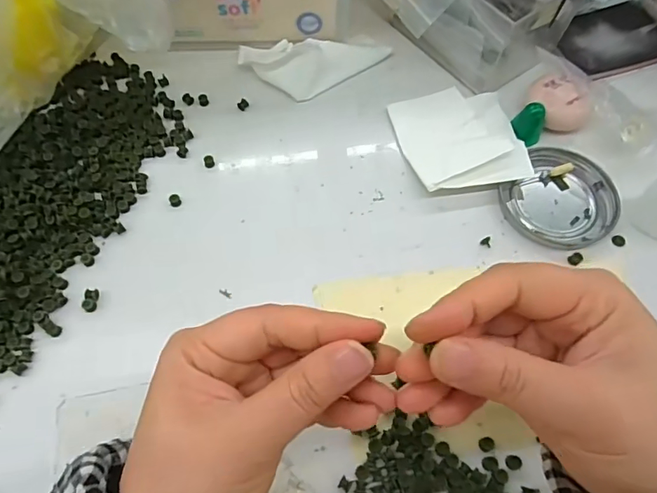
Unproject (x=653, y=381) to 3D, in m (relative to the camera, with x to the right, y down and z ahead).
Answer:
(0.111, 0.046, 0.165)

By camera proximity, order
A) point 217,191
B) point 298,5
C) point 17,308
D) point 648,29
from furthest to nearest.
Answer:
point 648,29 → point 298,5 → point 217,191 → point 17,308

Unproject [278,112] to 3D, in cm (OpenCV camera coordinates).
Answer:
(-3.9, -10.5, 37.2)

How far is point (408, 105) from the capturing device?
1.227 feet

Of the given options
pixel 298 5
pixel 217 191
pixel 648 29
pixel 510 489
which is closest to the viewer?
pixel 510 489

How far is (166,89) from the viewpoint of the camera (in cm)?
38.0

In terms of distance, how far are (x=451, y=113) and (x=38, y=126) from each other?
1.037ft

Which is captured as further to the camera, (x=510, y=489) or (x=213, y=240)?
(x=213, y=240)

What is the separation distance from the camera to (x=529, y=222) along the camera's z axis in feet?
1.092

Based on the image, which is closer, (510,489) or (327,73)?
(510,489)

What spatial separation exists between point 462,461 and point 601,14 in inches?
15.55

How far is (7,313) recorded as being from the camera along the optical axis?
28.5cm

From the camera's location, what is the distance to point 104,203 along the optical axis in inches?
12.87

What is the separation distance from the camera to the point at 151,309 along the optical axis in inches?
11.68

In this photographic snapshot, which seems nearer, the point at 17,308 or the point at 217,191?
the point at 17,308

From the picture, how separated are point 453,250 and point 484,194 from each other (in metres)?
0.052

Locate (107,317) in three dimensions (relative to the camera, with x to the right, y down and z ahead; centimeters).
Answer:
(-14.0, 4.5, 29.7)

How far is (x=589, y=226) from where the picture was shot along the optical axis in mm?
331

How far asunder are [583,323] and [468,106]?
9.45 inches

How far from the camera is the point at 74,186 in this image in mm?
327

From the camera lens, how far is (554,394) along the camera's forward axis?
15.9cm

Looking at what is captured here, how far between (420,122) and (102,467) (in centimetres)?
30.5

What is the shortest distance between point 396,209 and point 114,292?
19.8 centimetres
